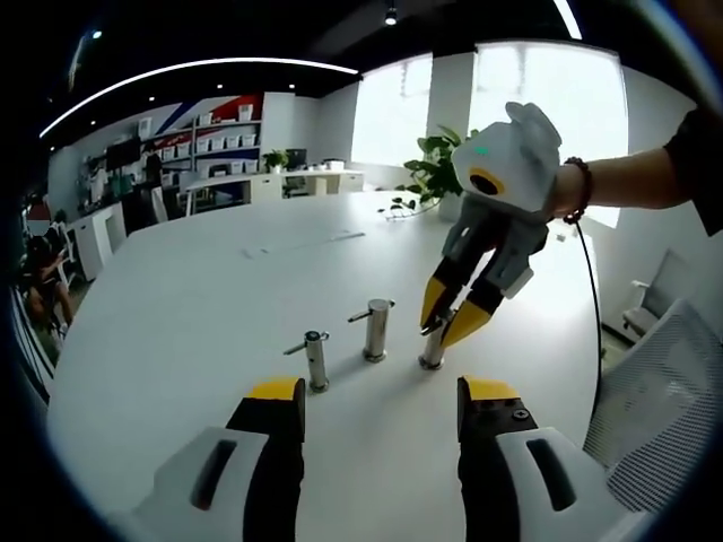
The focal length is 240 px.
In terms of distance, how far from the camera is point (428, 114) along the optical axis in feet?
8.798

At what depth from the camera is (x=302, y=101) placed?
14.362 ft

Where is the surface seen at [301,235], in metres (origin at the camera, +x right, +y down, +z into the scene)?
(-0.183, -0.097, 0.560)

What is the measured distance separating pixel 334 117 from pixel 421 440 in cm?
564.5

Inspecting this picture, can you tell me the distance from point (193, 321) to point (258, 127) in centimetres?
537.9

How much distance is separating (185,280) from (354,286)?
1.004ft

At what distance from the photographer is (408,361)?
23.7 centimetres

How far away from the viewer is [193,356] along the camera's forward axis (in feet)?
0.645

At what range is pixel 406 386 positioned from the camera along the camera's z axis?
0.680 feet

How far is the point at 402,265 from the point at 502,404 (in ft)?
1.237

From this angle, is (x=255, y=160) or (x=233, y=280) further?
(x=255, y=160)

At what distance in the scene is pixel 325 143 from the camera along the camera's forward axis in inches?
189.55

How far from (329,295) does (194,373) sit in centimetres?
21.1

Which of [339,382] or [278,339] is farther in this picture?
[278,339]

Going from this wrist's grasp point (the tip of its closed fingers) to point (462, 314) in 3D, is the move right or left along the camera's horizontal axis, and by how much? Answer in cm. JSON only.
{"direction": "right", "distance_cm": 6.5}

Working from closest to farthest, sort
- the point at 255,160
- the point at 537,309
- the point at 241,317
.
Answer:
the point at 241,317, the point at 537,309, the point at 255,160

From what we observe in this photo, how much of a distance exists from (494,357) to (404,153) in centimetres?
368.4

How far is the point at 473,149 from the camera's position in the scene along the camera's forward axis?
0.435ft

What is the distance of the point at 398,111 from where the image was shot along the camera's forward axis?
125.69 inches

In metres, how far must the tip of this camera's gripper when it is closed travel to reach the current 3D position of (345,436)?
0.085

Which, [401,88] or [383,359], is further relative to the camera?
[401,88]

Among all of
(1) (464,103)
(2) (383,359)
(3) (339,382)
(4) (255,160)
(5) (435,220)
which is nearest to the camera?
(3) (339,382)

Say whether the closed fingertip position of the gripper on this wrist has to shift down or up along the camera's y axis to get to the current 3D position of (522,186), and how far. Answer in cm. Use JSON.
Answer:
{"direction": "up", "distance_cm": 11.5}

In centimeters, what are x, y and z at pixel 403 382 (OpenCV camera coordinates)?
(2.7, 10.3, 21.2)

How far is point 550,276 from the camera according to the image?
480 mm

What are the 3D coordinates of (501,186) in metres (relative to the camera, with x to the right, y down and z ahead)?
(0.082, -0.057, 0.134)

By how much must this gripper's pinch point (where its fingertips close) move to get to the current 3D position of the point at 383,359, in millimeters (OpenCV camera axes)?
(4, 29, 122)
